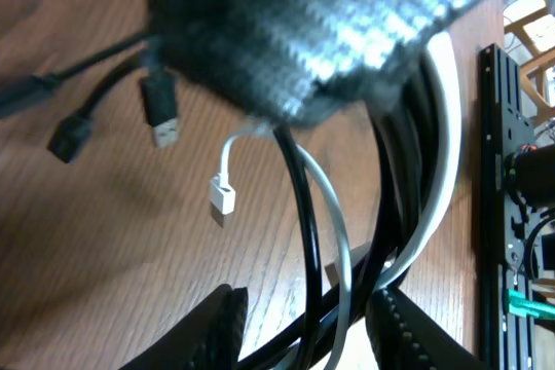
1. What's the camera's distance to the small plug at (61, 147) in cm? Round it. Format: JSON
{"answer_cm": 18}
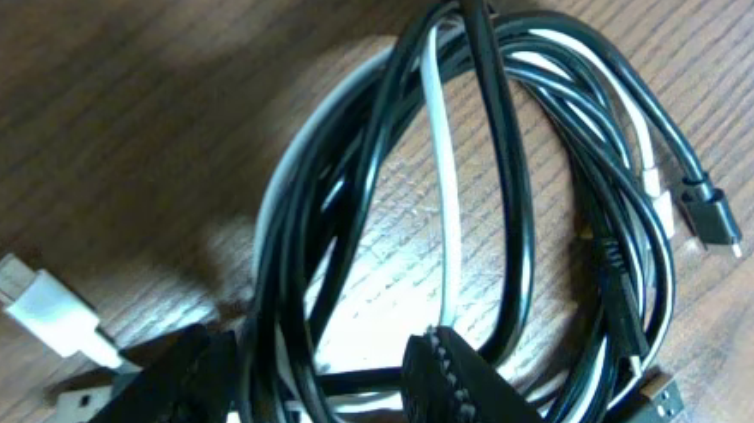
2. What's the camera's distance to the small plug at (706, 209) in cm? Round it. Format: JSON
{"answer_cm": 16}
